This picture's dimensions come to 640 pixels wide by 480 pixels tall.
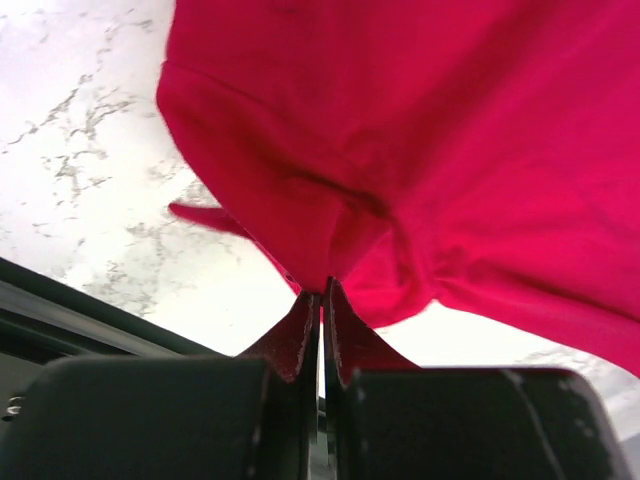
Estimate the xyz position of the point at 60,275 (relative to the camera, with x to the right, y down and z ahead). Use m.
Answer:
(-0.125, 0.016, 0.182)

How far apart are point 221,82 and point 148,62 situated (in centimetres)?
2.5

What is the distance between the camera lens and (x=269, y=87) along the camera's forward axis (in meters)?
0.148

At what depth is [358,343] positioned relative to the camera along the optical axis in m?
0.087

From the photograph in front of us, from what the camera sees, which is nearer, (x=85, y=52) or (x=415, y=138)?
(x=85, y=52)

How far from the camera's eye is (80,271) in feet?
0.603

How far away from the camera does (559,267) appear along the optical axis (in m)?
0.257

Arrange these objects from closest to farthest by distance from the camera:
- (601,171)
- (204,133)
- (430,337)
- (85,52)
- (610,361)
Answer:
(85,52), (204,133), (601,171), (430,337), (610,361)

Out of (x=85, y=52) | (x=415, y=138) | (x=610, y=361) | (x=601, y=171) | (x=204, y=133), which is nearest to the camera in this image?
(x=85, y=52)

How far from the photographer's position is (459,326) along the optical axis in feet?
0.952

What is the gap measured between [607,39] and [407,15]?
0.297 feet

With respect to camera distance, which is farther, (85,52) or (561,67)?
(561,67)

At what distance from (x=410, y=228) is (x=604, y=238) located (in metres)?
0.142

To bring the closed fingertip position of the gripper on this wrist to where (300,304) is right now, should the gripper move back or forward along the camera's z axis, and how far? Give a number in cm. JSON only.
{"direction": "back", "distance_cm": 3.3}

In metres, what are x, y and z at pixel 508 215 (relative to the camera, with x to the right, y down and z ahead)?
(0.103, -0.015, 0.219)

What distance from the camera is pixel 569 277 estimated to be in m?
0.266

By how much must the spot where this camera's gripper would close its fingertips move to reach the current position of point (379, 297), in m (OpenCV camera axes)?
(0.035, 0.015, 0.091)

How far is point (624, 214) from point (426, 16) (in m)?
0.188

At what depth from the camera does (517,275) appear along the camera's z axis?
0.830ft

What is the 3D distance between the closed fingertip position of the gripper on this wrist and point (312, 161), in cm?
5.8

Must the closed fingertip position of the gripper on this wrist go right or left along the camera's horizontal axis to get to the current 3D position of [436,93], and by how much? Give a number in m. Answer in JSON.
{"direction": "right", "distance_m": 0.048}

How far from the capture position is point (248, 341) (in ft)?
0.809

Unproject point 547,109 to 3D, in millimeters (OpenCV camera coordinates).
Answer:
(103, -61, 179)

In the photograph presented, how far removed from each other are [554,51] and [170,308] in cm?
21.7

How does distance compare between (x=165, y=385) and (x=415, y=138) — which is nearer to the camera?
(x=165, y=385)

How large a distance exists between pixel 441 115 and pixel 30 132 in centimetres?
15.9

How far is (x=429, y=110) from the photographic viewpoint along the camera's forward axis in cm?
16.7
